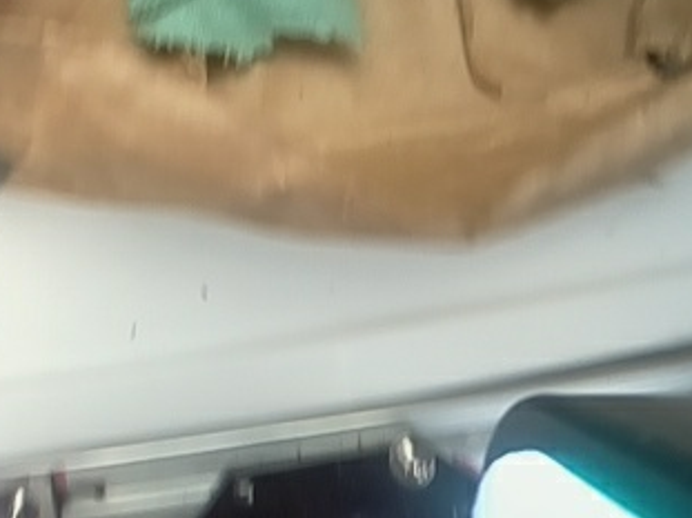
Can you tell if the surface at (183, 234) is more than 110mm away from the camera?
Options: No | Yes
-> Yes
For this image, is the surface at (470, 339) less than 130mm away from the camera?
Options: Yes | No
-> No
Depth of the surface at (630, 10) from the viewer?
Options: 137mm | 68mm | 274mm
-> 274mm
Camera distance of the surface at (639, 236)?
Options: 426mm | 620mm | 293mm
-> 293mm
